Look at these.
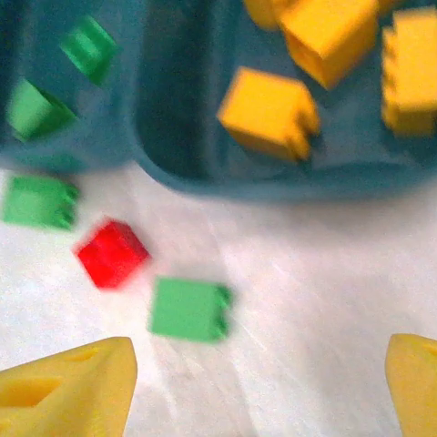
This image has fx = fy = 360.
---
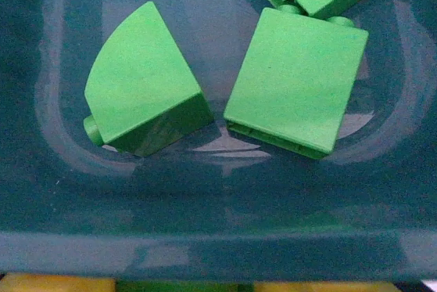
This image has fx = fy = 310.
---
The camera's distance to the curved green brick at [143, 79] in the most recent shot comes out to 81 mm.
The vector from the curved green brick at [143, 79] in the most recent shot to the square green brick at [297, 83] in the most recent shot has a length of 44 mm.
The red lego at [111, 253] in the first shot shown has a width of 35 mm.
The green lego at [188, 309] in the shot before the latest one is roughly 42 mm across.
